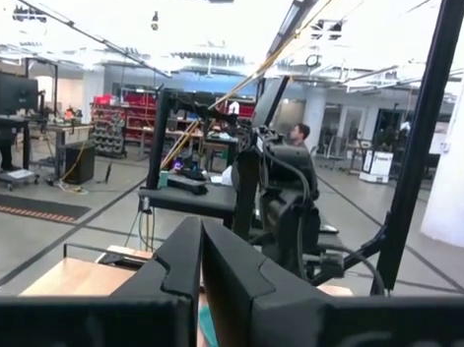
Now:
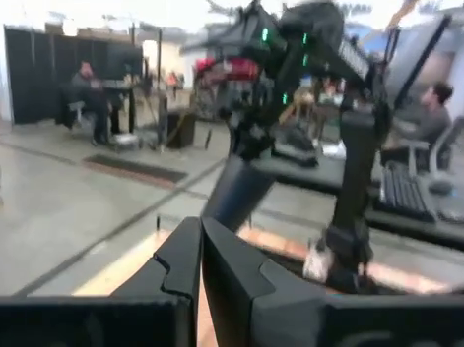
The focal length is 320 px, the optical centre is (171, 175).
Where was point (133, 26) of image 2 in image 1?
[26, 56]
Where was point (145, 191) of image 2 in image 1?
[43, 228]
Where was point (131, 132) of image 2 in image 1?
[25, 167]
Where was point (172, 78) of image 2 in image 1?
[70, 112]
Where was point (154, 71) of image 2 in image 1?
[50, 104]
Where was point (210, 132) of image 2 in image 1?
[110, 166]
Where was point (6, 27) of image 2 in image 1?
out of view
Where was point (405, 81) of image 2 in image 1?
[264, 122]
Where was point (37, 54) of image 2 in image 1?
out of view
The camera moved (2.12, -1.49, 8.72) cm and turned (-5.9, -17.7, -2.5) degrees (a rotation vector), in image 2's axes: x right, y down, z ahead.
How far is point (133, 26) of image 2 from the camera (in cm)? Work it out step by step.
Match in image 1: (26, 56)
Lens distortion: small
Without the rotation = (26, 56) rotated by (5.9, 17.7, 2.5) degrees = (136, 25)
Parallax in x = 136 - 133 = 3 px, too small to triangulate
Depth ≈ 526.9 cm
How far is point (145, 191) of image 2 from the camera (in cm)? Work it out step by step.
Match in image 1: (43, 228)
Lens distortion: small
Without the rotation = (43, 228) rotated by (5.9, 17.7, 2.5) degrees = (148, 189)
Parallax in x = 148 - 145 = 3 px, too small to triangulate
Depth ≈ 340.7 cm
